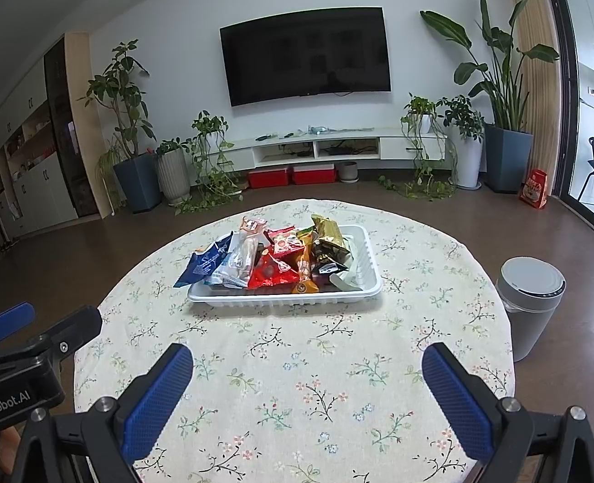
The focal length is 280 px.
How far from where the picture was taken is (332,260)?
390 millimetres

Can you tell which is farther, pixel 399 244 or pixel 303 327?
pixel 399 244

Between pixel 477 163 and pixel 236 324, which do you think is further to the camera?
pixel 477 163

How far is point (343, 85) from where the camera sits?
1983 mm

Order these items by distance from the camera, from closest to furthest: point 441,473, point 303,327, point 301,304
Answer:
point 441,473
point 303,327
point 301,304

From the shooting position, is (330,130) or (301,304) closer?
(301,304)

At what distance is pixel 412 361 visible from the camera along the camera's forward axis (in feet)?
0.894

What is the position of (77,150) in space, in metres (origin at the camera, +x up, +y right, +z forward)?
(1.048, -2.384, 2.241)

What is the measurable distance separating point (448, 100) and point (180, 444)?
2507 millimetres

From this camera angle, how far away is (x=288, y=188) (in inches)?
88.52

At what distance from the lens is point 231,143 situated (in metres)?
2.166

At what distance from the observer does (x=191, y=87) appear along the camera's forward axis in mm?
2113

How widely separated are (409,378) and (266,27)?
2470mm

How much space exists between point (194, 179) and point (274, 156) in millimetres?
761

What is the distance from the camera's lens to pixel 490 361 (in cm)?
24.5

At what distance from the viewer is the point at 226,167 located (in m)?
2.161

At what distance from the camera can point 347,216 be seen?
618 mm

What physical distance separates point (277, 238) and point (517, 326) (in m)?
0.692

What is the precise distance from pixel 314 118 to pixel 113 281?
76.13 inches

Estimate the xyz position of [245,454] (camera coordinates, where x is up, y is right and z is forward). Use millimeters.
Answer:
(-196, -51, 203)

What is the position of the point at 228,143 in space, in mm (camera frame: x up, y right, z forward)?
(799, -559, 2141)

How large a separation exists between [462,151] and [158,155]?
2465 millimetres

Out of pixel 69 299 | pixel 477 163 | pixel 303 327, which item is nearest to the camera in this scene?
pixel 303 327
